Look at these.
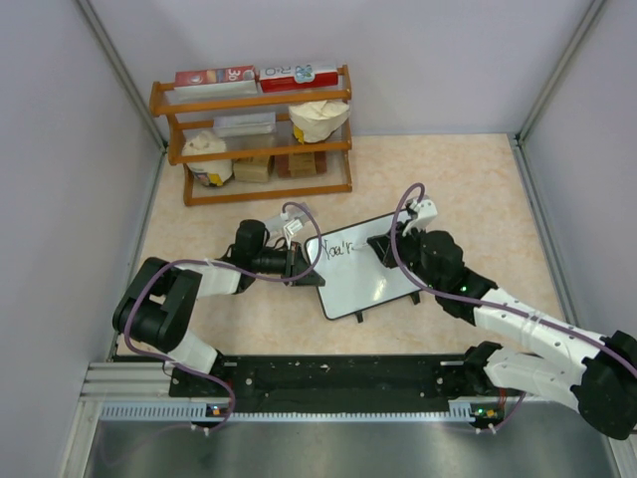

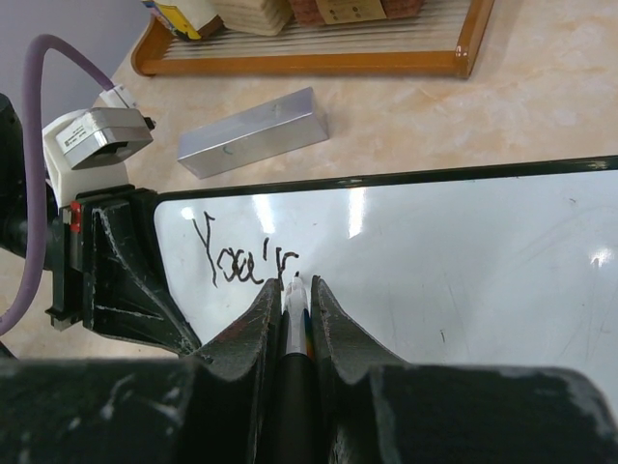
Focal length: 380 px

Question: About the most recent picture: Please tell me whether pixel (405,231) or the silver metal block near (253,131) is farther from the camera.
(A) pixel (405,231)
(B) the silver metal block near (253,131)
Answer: (B) the silver metal block near (253,131)

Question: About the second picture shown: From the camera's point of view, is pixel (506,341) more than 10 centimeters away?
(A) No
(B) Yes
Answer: (B) Yes

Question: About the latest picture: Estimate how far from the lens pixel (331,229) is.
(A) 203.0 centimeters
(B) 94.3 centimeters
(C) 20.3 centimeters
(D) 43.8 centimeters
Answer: (C) 20.3 centimeters

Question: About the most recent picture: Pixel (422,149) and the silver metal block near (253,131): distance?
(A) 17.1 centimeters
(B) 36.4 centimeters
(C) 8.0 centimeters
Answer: (A) 17.1 centimeters

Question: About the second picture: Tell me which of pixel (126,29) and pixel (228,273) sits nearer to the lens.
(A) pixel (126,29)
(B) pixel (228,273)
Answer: (B) pixel (228,273)

